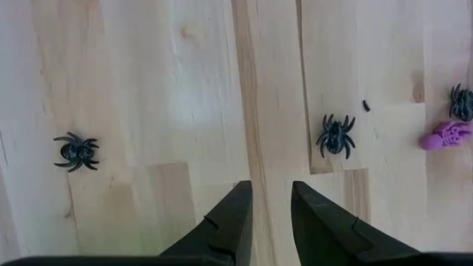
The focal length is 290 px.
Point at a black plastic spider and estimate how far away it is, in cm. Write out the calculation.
Location: (78, 152)
Endpoints: (60, 152), (94, 151)
Apparent span = sqrt((94 - 60)**2 + (152 - 151)**2) = 34 px
Real span ~ 2.5 cm
Distance = focal length * real span / apparent span = 290 * 2.5 / 34 = 21.3 cm
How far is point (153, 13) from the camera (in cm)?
19.1
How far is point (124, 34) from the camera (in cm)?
19.2
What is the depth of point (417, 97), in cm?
20.3
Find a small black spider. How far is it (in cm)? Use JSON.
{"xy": [466, 105], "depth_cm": 20.2}
